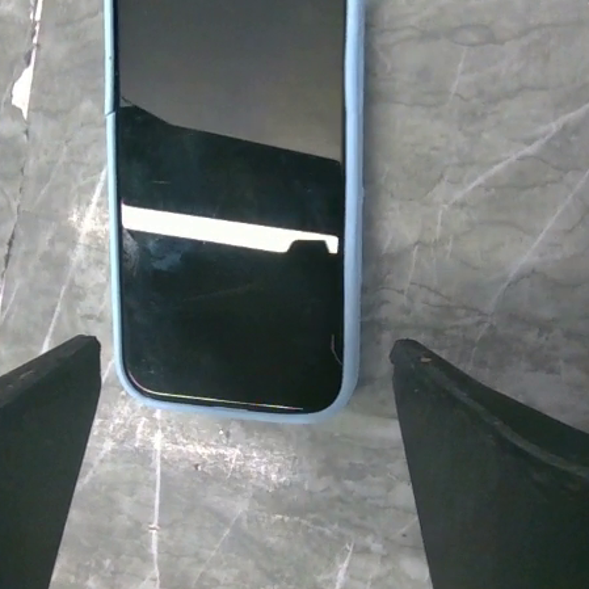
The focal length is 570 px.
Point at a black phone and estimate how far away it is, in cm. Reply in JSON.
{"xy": [234, 38], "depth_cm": 16.1}
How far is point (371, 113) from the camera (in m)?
0.16
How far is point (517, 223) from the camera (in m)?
0.15
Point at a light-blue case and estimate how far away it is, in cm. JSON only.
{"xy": [354, 21], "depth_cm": 15.1}
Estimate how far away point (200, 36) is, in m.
0.16
